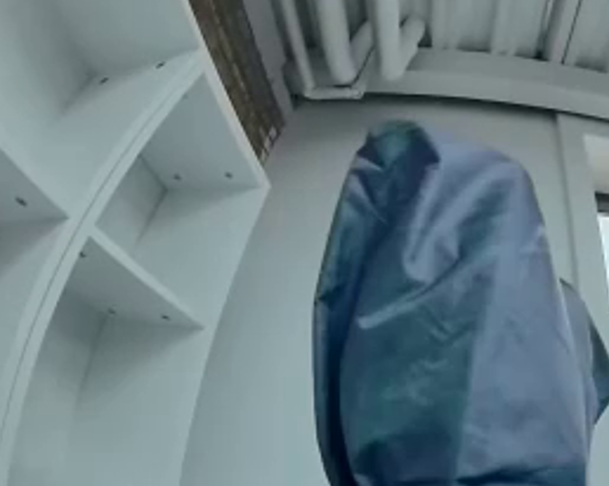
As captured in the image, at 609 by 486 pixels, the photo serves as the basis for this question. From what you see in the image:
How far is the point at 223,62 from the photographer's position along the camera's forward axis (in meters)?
1.12

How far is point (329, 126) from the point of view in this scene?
1439 mm

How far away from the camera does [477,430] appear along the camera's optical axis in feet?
0.22

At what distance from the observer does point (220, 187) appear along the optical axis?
80.5cm

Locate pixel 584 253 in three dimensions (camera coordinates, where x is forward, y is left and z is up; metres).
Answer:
(0.803, -0.764, 0.010)

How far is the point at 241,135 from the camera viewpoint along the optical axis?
70.3 centimetres

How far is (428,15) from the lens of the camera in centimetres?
134.0

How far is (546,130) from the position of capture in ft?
3.79

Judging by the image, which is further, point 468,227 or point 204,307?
point 204,307

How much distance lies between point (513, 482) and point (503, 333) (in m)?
0.04

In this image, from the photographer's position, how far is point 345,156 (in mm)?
1301

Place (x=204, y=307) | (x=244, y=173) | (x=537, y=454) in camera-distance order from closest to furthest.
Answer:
(x=537, y=454) → (x=204, y=307) → (x=244, y=173)

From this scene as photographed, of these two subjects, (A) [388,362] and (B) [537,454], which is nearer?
(B) [537,454]

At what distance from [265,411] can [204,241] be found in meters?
0.42

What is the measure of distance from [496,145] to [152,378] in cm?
121.1

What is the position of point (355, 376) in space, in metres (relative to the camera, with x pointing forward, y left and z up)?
(0.091, -0.012, -0.035)

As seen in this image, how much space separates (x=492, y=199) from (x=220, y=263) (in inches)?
24.76

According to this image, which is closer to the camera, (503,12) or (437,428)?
(437,428)

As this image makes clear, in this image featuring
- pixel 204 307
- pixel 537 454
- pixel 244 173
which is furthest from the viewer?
pixel 244 173

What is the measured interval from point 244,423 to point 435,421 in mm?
889

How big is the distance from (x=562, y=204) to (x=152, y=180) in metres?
1.10

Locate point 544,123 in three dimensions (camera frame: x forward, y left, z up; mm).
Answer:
(1182, -857, 520)

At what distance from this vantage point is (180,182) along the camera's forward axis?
0.83 metres
